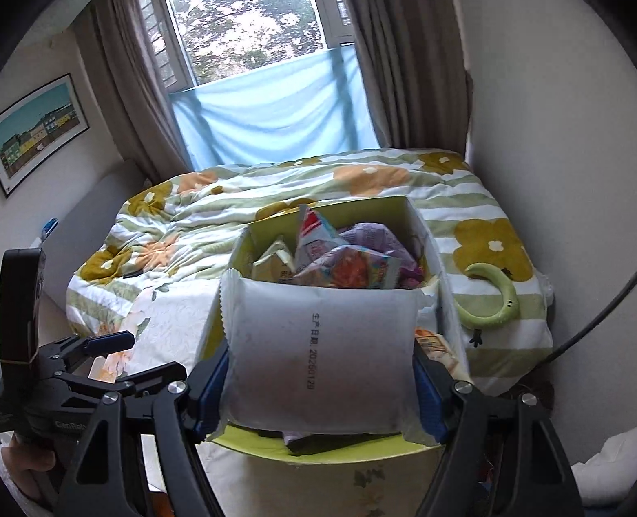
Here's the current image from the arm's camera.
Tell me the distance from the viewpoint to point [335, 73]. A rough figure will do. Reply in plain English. Point [335, 73] lies at roughly 115 centimeters from the camera.
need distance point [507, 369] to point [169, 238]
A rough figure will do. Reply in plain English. The vector from point [507, 369] to point [169, 238] has a length of 141 centimeters.
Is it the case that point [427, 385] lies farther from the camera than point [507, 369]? No
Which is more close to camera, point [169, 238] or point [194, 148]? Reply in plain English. Between point [169, 238] and point [194, 148], the one closer to the camera is point [169, 238].
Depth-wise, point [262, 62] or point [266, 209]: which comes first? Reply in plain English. In this photo, of point [262, 62] and point [266, 209], the one closer to the camera is point [266, 209].
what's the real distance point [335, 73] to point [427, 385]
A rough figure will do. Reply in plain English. A straight line from point [335, 73] to point [427, 385] would be 155 centimeters long.
